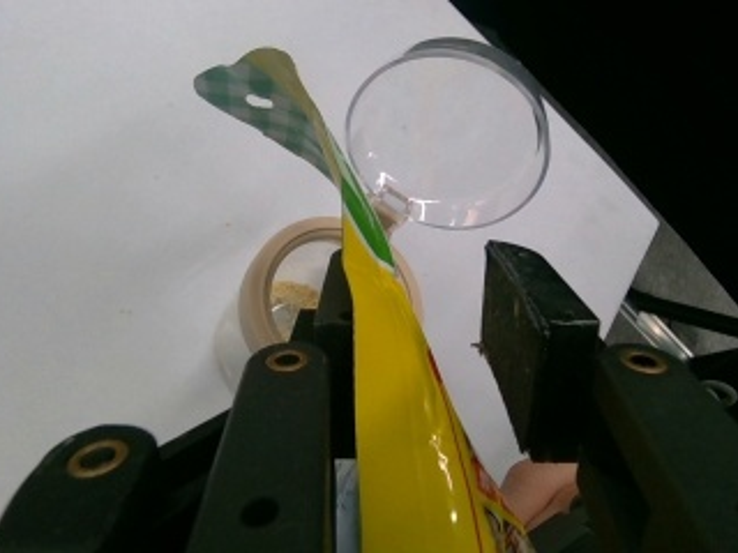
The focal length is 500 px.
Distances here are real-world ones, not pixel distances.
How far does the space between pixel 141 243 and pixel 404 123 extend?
168 mm

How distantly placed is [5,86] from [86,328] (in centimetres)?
14.3

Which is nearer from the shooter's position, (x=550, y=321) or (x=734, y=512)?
(x=734, y=512)

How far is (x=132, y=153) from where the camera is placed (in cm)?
29.3

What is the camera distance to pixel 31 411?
0.234 m

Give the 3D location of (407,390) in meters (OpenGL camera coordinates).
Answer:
(0.006, -0.017, -0.076)

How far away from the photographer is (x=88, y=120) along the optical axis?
28.8 centimetres

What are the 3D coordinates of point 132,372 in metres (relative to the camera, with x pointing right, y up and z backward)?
(-0.119, -0.048, -0.256)

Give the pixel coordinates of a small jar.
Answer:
(280, 296)

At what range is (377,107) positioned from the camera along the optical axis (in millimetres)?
188

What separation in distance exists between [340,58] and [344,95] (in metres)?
0.033

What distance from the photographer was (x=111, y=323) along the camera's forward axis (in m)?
0.259

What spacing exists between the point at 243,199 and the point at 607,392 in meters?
0.273

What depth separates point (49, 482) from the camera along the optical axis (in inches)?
2.21

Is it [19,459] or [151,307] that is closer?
[19,459]

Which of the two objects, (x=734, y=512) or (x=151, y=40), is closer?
(x=734, y=512)

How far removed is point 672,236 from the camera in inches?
57.49

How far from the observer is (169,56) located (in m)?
0.322
